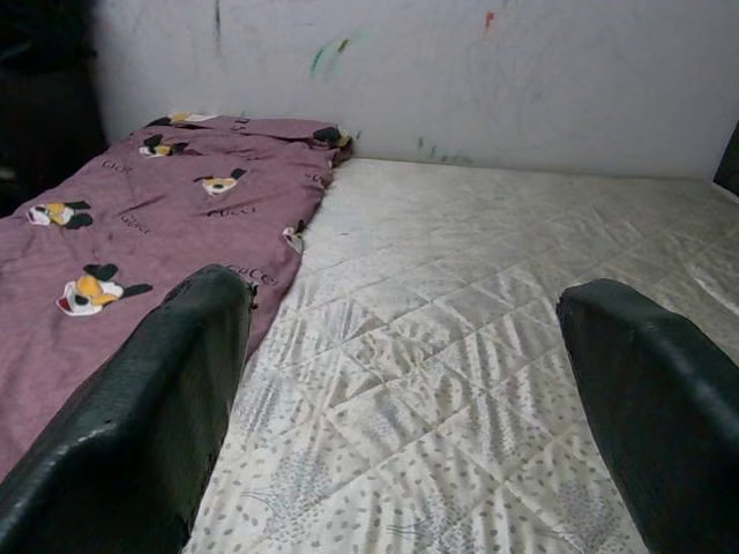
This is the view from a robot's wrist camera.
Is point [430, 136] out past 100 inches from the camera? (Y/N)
N.
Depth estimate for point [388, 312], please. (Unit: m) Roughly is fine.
Around 0.73 metres.
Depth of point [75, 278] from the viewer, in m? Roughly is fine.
Looks like 0.74 metres.
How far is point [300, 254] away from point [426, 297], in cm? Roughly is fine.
Around 25 centimetres, point to point.
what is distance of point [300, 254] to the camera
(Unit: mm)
Looks like 865 millimetres.
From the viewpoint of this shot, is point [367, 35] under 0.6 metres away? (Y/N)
N.
